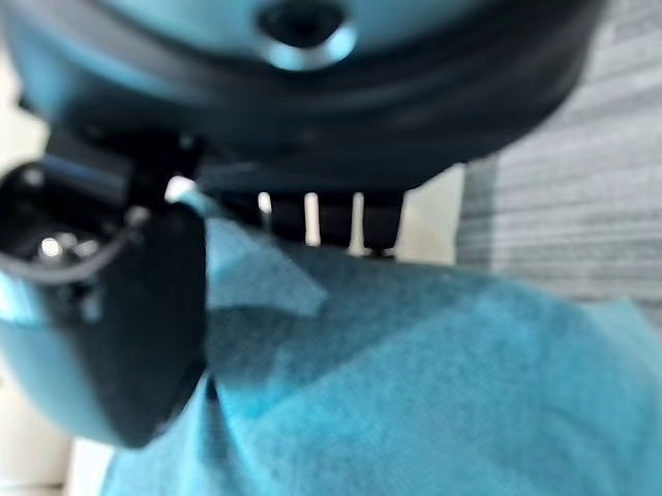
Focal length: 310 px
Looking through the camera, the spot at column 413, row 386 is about 10.3cm away.
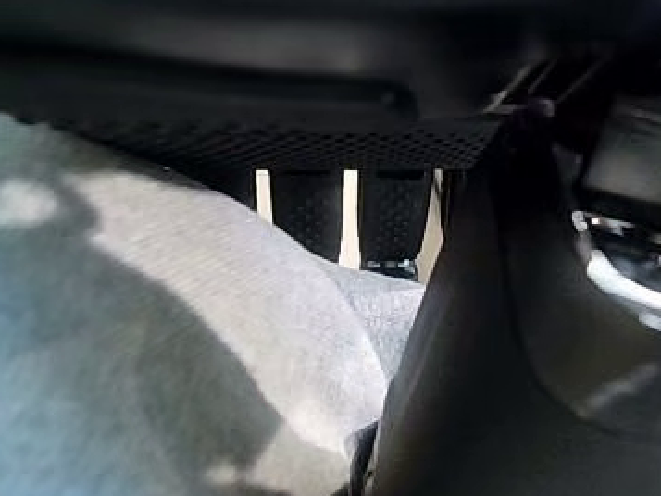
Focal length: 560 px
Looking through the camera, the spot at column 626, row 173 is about 6.1cm away.
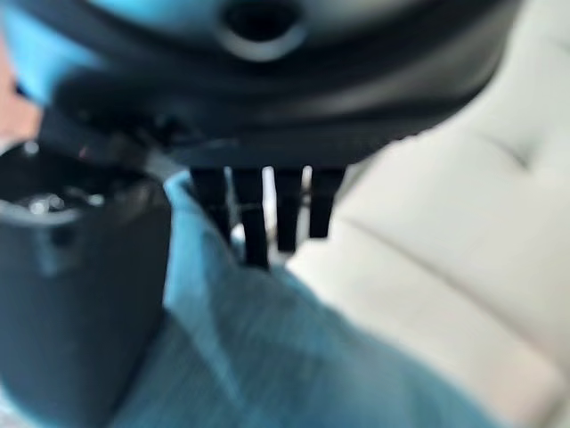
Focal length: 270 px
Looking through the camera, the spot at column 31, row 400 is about 6.4cm away.
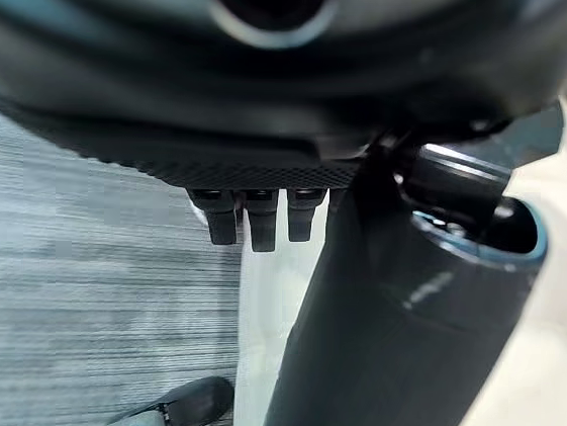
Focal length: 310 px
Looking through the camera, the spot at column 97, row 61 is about 4.4cm away.
